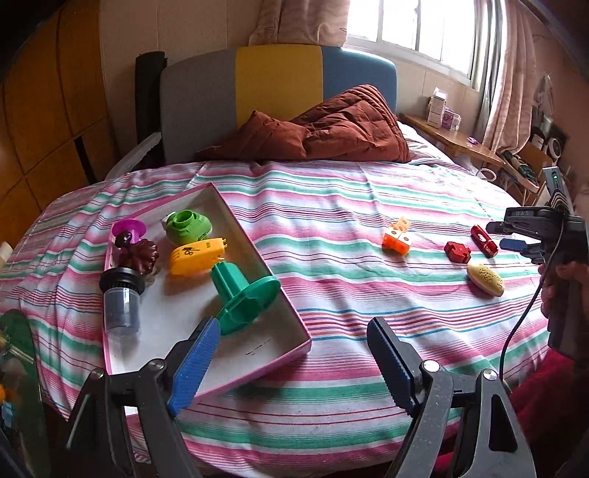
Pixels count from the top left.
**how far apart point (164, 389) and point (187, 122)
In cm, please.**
110 cm

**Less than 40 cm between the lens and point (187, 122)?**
No

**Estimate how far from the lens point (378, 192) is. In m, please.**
0.40 m

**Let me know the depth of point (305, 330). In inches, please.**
7 in

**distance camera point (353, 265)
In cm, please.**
27 cm

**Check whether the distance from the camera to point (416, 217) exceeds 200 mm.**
Yes

